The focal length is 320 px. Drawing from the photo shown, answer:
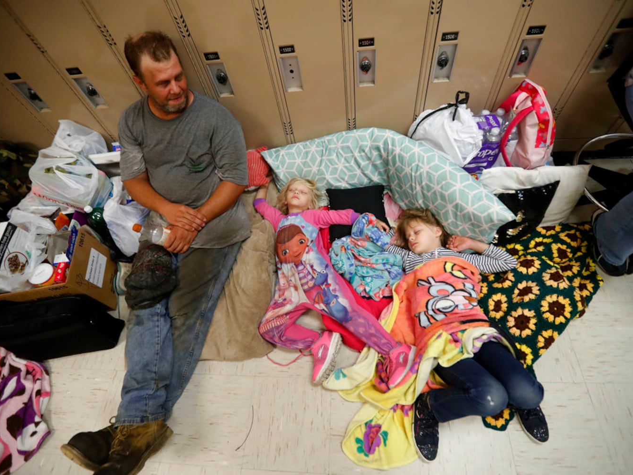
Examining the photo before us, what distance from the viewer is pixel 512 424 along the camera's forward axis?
139cm

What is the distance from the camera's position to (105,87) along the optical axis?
194 cm

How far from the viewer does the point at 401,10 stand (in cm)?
157

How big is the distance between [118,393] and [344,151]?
1810 mm

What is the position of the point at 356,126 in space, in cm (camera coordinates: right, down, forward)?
(26, -73, 213)

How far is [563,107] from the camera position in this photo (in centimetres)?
192

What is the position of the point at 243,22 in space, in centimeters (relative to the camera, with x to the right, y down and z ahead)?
(-36, -108, 164)

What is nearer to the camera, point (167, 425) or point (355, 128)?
point (167, 425)

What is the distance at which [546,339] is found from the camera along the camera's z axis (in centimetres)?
151

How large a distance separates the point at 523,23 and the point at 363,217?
4.11 feet

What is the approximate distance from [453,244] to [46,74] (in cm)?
246

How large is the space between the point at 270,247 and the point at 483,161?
52.8 inches

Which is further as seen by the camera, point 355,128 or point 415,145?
point 355,128

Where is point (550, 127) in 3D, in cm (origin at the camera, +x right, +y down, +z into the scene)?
(124, -58, 167)

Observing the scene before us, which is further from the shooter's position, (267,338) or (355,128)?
(355,128)

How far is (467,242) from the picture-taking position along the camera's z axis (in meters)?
1.67

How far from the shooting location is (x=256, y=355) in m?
1.69

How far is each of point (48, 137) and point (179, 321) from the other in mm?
1668

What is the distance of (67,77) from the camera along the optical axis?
191 centimetres

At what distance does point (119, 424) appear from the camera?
1389 millimetres

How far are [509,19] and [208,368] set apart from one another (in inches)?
91.9
